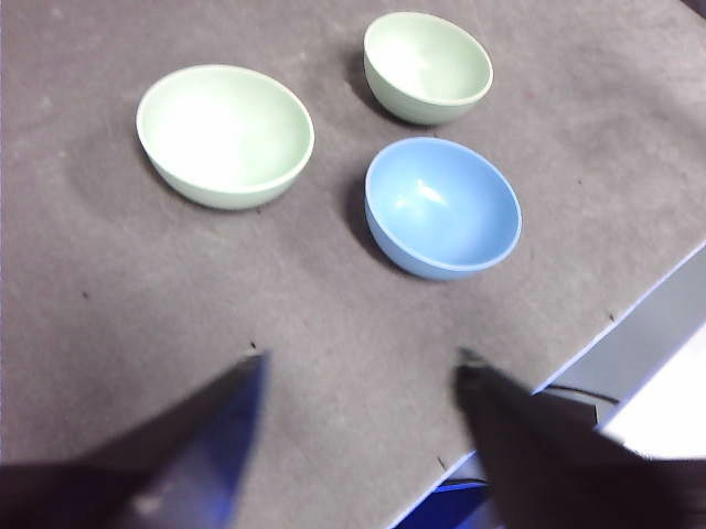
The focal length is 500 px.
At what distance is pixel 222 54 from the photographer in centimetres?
53.0

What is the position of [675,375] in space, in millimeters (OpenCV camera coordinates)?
(285, 100, 456)

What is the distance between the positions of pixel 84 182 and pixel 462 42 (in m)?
0.408

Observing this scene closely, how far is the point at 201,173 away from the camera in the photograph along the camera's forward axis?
0.436 m

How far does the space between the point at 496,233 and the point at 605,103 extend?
340 millimetres

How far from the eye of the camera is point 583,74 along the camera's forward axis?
0.671 meters

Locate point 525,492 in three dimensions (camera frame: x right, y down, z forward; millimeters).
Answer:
(30, 42, 93)

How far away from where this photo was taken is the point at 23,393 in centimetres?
32.3

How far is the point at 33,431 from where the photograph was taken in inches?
12.33

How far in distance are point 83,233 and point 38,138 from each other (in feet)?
0.350

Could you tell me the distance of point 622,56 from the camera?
0.718m

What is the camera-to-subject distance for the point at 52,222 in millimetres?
388

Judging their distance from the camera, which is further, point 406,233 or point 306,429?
point 406,233

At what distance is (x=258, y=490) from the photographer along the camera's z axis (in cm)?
32.5

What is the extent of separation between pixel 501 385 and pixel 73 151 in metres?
0.436

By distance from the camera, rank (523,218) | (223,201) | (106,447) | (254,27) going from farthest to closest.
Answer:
1. (254,27)
2. (523,218)
3. (223,201)
4. (106,447)

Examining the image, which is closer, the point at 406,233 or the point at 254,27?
the point at 406,233

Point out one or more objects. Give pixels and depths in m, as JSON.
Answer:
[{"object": "blue bowl", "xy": [445, 206], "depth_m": 0.472}]
